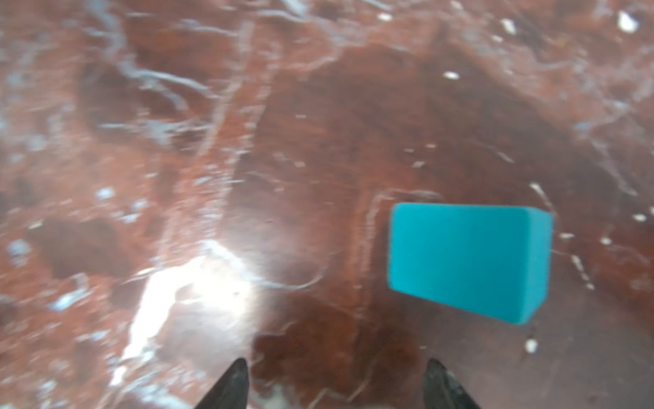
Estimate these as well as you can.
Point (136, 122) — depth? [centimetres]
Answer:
approx. 10.2cm
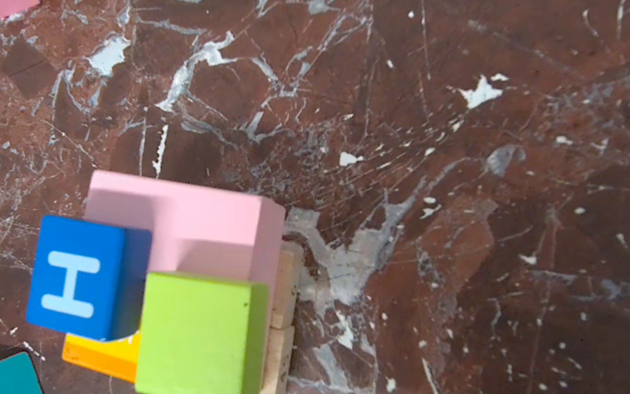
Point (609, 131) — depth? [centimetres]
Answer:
approx. 15.9cm
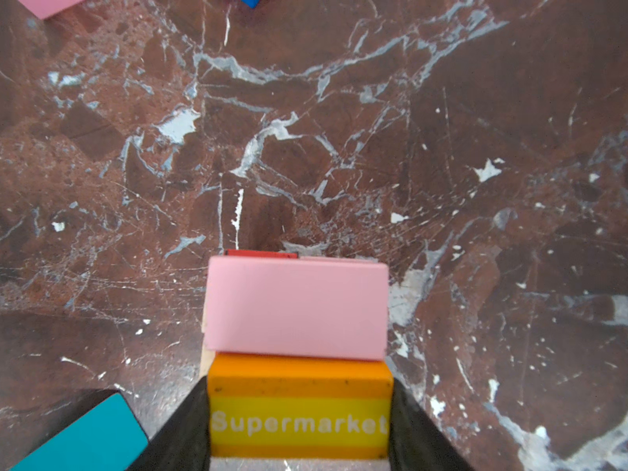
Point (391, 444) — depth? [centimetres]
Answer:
approx. 8.7cm
